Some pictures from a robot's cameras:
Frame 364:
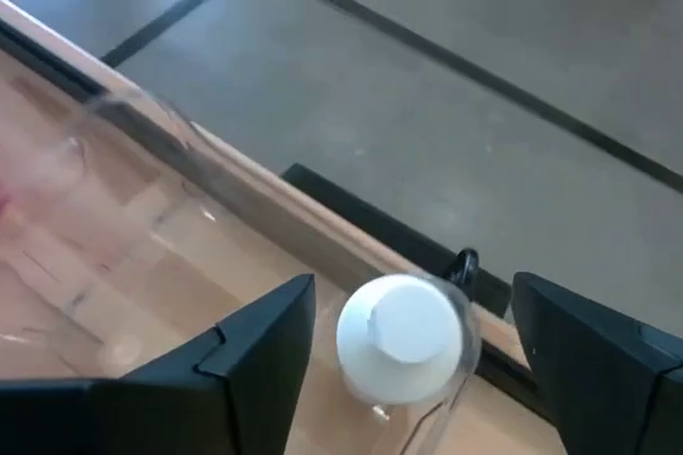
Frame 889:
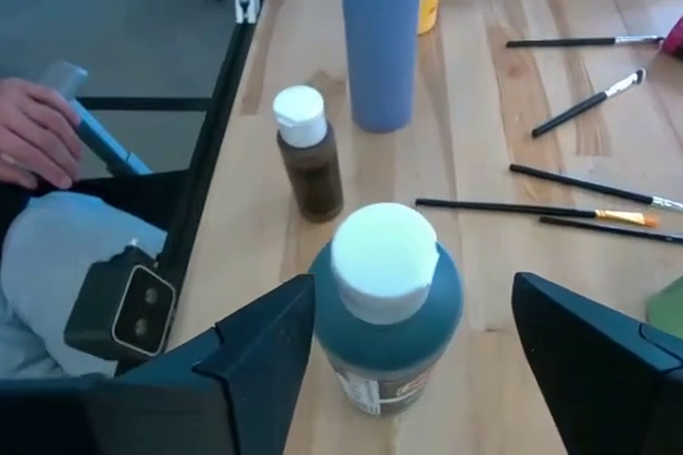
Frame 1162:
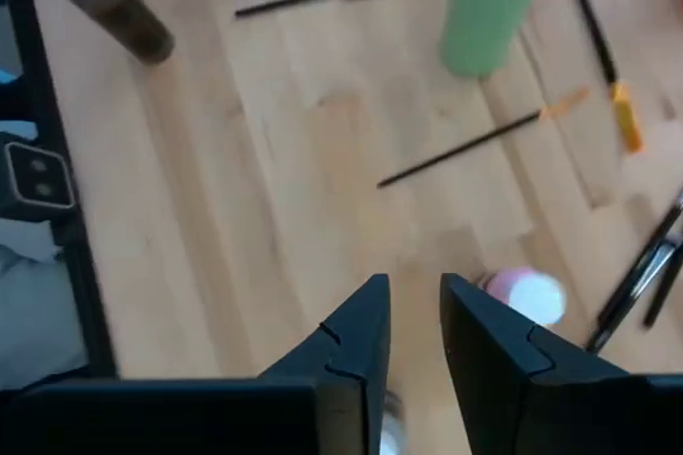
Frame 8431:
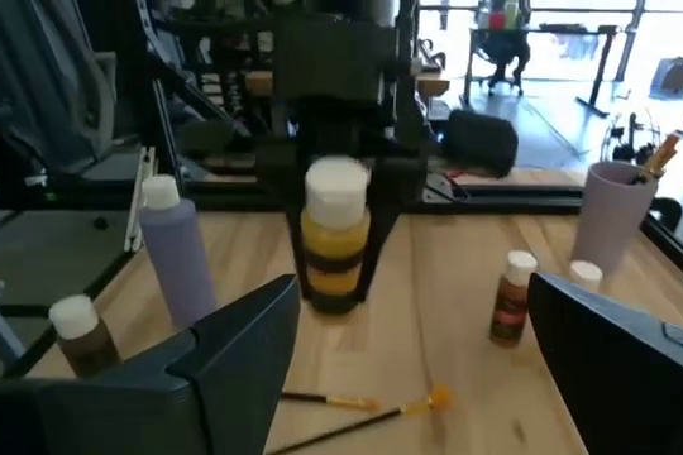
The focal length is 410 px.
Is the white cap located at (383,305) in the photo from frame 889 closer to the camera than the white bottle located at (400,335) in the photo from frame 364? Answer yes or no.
yes
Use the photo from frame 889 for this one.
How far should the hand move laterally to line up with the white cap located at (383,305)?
left: 1.1 centimetres
